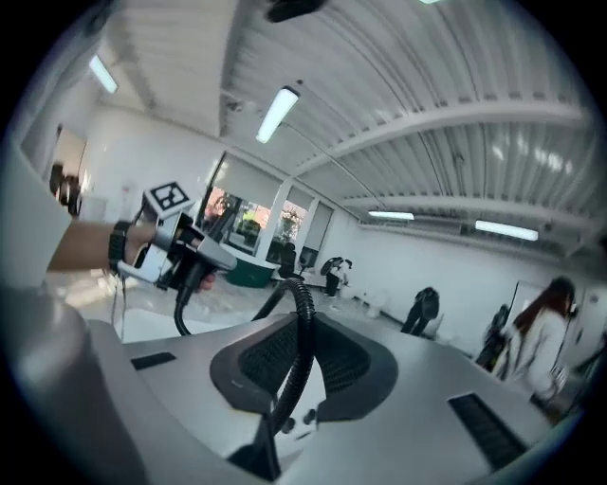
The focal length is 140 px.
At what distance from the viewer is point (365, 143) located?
1495mm

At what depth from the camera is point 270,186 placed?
132.97 inches

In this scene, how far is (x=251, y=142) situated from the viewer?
8.427ft

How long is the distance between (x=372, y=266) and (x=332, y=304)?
6.118ft

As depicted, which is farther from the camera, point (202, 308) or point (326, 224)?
point (326, 224)

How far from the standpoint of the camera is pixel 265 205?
3.421 meters

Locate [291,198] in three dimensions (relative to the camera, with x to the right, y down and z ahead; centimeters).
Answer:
(-41.3, -123.3, 368.2)

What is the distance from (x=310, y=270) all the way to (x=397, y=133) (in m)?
3.961

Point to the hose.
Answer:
(301, 317)

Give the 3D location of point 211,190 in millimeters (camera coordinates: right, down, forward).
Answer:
(-2159, -1213, 2749)

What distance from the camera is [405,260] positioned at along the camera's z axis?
11.605 ft

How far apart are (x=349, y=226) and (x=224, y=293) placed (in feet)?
13.433

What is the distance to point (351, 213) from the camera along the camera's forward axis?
4.551 m

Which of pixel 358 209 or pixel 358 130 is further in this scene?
pixel 358 209

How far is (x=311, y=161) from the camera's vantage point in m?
2.579

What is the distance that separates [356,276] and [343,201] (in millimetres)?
2541

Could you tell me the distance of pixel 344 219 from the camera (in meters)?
4.583

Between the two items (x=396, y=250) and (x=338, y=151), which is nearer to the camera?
(x=338, y=151)
